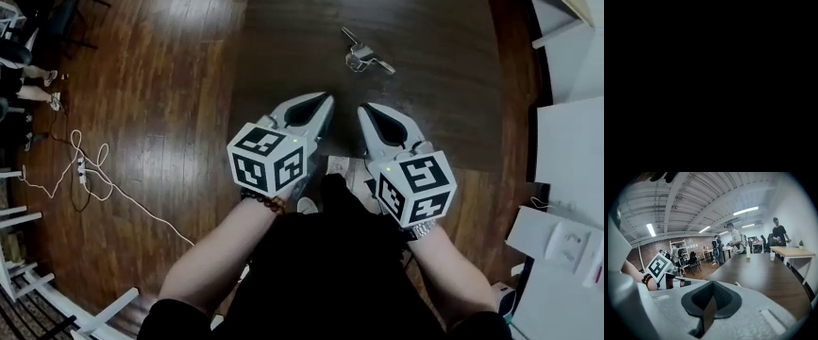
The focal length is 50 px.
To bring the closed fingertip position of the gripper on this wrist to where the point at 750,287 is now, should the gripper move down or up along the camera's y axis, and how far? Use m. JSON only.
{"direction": "down", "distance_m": 0.151}

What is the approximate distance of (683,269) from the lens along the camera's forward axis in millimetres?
2490

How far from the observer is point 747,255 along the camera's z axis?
73.4 centimetres

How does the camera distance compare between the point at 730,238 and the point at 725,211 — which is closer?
the point at 725,211

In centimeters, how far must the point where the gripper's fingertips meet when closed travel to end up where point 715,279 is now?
37.7

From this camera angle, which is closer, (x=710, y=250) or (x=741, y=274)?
(x=741, y=274)

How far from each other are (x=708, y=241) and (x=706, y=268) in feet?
13.57

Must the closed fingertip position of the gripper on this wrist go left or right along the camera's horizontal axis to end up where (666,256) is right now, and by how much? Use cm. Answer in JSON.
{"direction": "left", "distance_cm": 228.1}

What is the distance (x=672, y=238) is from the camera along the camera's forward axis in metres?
3.00

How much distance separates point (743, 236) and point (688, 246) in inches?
165.45

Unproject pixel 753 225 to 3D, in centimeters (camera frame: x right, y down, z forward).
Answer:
(442.3, -339.3, 396.8)

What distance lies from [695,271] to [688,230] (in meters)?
3.77

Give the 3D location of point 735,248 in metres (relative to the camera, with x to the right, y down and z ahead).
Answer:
(0.634, -0.228, 1.313)

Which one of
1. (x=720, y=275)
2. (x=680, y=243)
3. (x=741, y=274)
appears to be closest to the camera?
(x=741, y=274)

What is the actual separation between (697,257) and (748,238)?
6204 millimetres

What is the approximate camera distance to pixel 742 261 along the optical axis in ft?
2.16

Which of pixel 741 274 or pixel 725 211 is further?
pixel 725 211

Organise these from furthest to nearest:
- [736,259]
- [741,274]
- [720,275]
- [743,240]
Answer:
[743,240] > [736,259] > [720,275] > [741,274]

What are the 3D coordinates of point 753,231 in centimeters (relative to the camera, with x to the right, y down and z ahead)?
(445.5, -276.7, 419.2)

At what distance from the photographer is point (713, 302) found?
24.3 centimetres

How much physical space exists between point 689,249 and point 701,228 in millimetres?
2391

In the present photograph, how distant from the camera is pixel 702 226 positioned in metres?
4.22

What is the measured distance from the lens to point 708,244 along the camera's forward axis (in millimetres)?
5915

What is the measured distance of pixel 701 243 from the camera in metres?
5.12

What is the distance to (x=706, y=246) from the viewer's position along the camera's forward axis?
18.494 ft

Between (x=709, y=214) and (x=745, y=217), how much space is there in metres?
3.33

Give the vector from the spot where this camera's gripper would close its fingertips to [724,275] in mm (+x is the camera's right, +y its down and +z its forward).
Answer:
(124, 133, 366)
